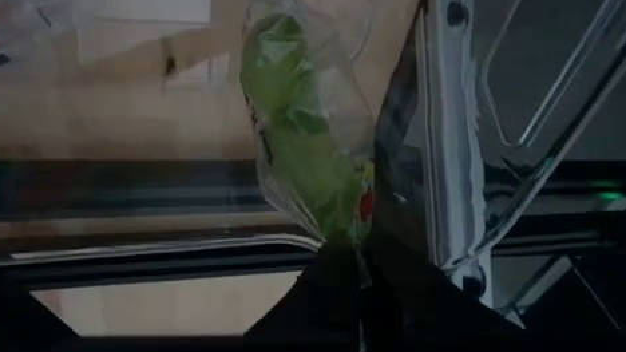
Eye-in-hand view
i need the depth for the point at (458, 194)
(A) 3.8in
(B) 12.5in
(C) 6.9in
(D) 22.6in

C

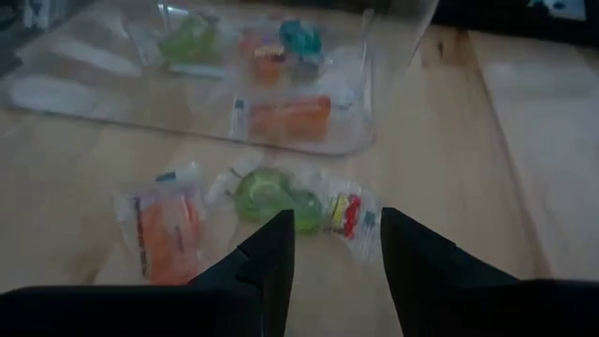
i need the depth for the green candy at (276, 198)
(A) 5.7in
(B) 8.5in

A

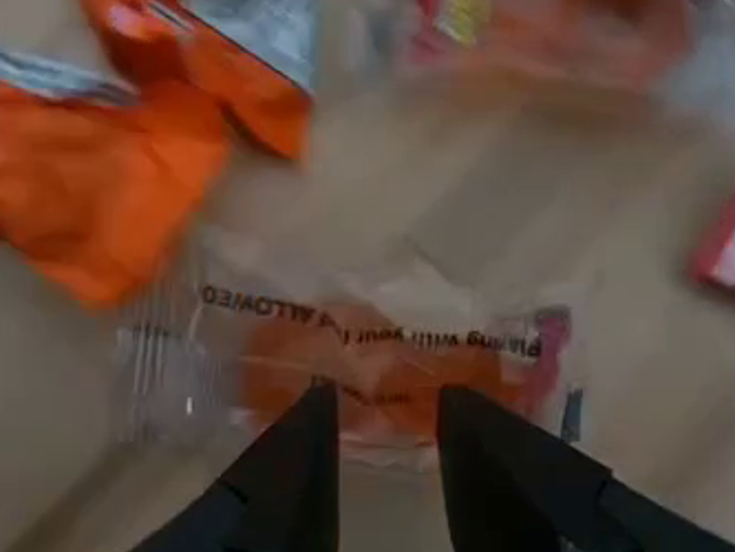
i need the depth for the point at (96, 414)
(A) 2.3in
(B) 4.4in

B

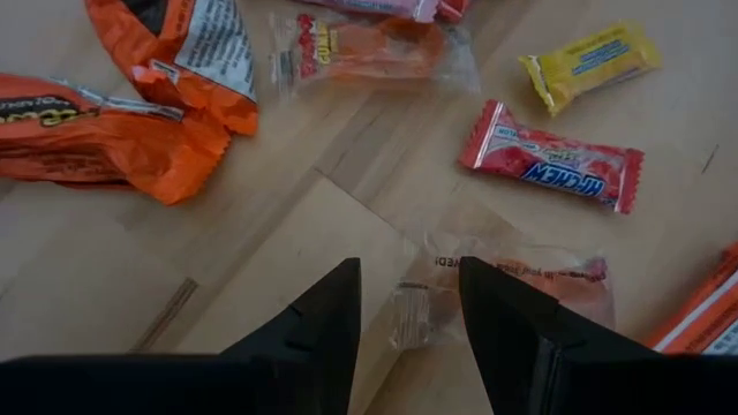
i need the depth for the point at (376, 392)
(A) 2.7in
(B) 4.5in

B

